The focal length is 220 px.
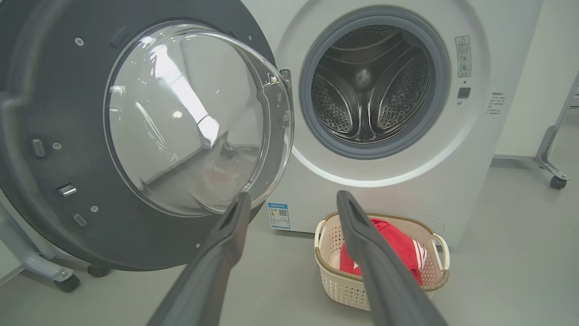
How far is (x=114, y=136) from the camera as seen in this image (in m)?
0.24

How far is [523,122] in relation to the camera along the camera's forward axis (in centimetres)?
91.7

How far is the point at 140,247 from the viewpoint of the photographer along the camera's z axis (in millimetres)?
280

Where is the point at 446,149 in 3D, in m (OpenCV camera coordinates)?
(0.375, -0.058, 0.521)

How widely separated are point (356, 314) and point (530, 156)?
1145 millimetres

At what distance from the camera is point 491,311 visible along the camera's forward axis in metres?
0.53

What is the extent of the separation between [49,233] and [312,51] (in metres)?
0.55

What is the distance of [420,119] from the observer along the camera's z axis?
514 millimetres

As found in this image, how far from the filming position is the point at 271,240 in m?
0.70

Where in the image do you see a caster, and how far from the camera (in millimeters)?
(68, 283), 513 millimeters

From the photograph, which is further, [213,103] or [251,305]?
[251,305]

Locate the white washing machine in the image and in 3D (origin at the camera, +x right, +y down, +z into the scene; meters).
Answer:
(398, 185), at (0.288, 0.033, 0.585)

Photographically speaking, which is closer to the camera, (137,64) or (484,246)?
(137,64)

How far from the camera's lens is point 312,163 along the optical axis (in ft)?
2.08

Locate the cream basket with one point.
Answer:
[332, 271]

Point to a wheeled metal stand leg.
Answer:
(558,176)

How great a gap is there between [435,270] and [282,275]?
36.7 cm

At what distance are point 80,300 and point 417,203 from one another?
2.881 ft

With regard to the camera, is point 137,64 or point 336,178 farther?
point 336,178

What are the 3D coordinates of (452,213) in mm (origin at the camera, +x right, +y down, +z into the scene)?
(442, 109, 591)

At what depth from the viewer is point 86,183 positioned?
0.726 ft
